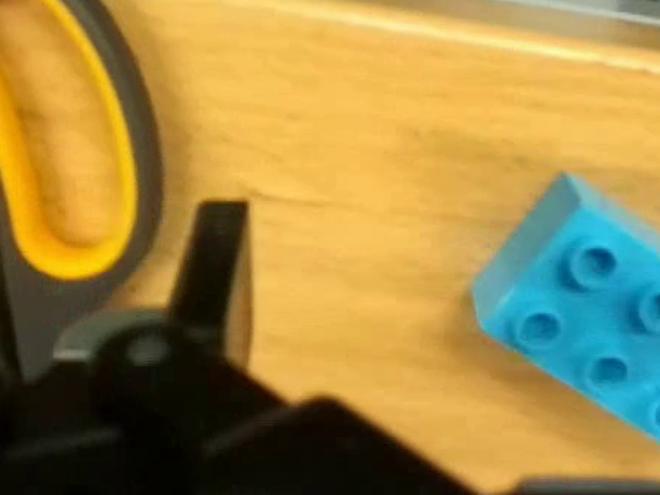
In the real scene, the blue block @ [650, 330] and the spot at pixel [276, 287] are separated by 8 cm, point to point.
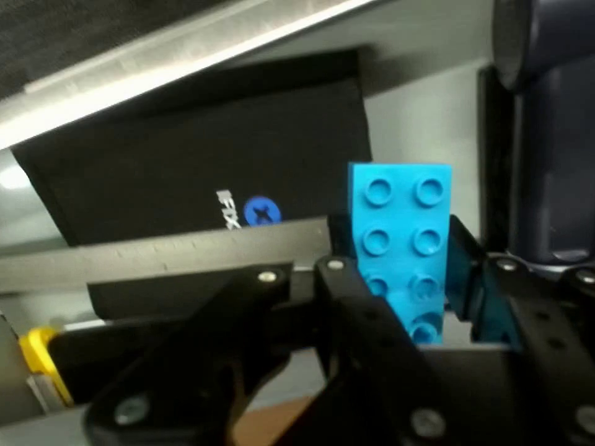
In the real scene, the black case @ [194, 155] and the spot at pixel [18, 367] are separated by 21 cm, point to point.
